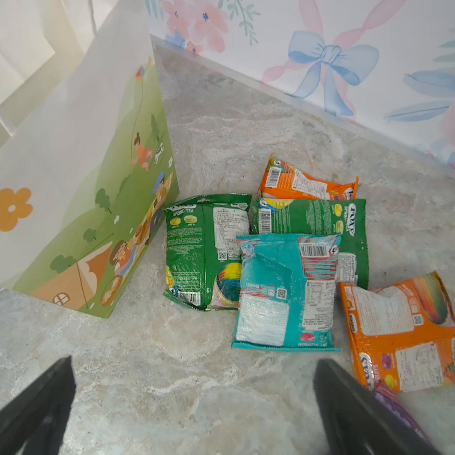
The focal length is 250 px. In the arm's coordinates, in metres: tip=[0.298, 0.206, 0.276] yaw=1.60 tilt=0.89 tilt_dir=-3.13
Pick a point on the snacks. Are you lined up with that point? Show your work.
Snacks: pixel (204, 252)
Where the gripper would land, going straight down: (187, 356)
Offset right in the picture ~ 0.023 m
Offset up in the picture ~ 0.120 m
Picture right, in the arm's axes = (cos(yaw), sin(yaw)) = (cos(1.60), sin(1.60)) = (-0.029, 1.000)
Picture up, in the arm's axes = (-sin(yaw), cos(yaw)) = (-1.000, -0.029)
Move = offset right * picture right + offset up * picture up = 0.023 * (-0.029, 1.000) + 0.120 * (-1.000, -0.029) = (-0.121, 0.020) m
Target = tip + move = (0.298, 0.206) + (-0.121, 0.020) = (0.177, 0.226) m
Distance to move = sqrt((-0.121)**2 + 0.020**2) = 0.123 m
Lined up (within 0.02 m)? 0.123 >= 0.02, so no
